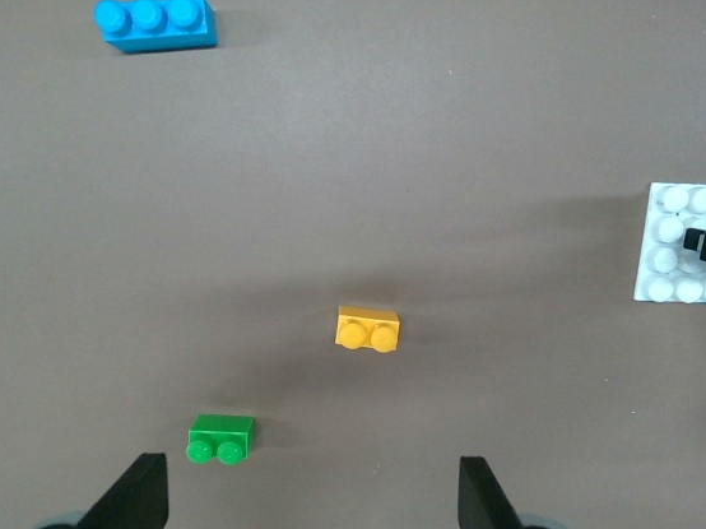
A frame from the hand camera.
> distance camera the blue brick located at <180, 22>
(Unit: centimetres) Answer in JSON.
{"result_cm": 43.1}
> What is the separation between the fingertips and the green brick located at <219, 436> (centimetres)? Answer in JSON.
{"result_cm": 38.8}
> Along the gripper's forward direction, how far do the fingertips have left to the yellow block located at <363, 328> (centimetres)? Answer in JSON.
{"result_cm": 32.8}
